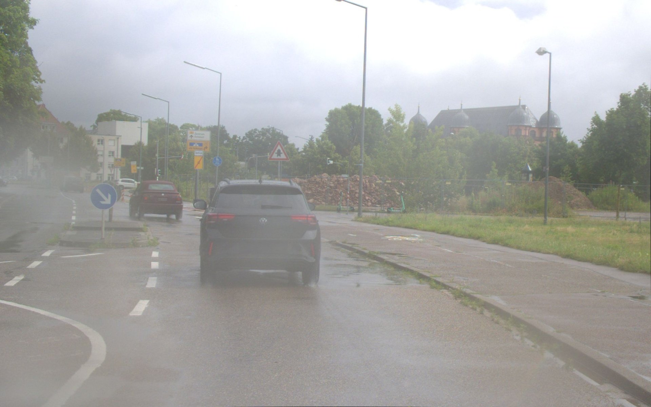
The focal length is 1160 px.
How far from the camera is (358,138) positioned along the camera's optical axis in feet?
143

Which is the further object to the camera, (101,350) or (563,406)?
(101,350)

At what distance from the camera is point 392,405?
8.21m

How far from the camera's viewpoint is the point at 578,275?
1976 cm

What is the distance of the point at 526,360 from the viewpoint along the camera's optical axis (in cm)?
1046

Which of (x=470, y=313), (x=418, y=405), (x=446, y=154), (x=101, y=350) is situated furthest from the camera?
(x=446, y=154)

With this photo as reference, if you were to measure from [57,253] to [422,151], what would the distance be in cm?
4760

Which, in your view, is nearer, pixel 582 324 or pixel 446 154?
pixel 582 324

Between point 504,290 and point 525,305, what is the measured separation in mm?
2417

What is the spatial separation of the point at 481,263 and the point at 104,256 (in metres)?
7.45

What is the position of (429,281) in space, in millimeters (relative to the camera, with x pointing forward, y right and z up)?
(19380, 1764, -1359)

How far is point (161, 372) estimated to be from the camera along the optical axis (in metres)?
9.75

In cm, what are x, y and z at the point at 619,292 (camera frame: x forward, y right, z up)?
(1654, 422, -132)

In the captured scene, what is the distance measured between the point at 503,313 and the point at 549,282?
4657 millimetres

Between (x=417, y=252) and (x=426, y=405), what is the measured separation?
17.7 metres

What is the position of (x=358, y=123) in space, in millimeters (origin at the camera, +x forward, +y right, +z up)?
(43482, 1331, 2811)

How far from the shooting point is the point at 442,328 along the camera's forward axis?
41.7 ft

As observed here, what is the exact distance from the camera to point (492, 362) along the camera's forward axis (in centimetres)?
1018

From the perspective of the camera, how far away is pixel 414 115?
69.4 meters

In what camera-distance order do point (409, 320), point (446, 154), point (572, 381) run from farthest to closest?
point (446, 154) → point (409, 320) → point (572, 381)

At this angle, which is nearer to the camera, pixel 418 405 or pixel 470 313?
pixel 418 405

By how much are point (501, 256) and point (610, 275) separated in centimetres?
493

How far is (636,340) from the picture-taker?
11.3 m
